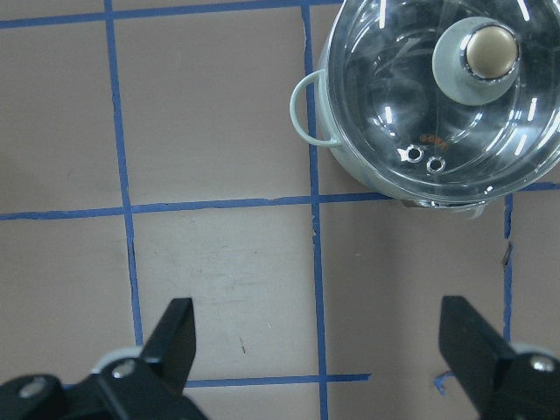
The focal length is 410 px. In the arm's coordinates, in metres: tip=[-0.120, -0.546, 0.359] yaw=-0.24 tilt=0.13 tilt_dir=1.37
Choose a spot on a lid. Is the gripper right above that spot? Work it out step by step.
Lid: at (444, 89)
Going straight down, the gripper lands at: (304, 216)
Gap right in the picture ≈ 0.112 m
Gap up in the picture ≈ 0.121 m
Picture right, in the arm's axes = (cos(yaw), sin(yaw)) = (cos(-0.24), sin(-0.24)) = (0.971, -0.238)
Picture up, in the arm's axes = (-sin(yaw), cos(yaw)) = (0.238, 0.971)
Move = gap right · picture right + gap up · picture up = 0.112 · (0.971, -0.238) + 0.121 · (0.238, 0.971) = (0.138, 0.091) m
Target = tip + move = (-0.120, -0.546) + (0.138, 0.091) = (0.018, -0.455) m
Length of the move = √(0.138² + 0.091²) = 0.165 m
Lined up (within 0.02 m)? 0.165 ≥ 0.02, so no
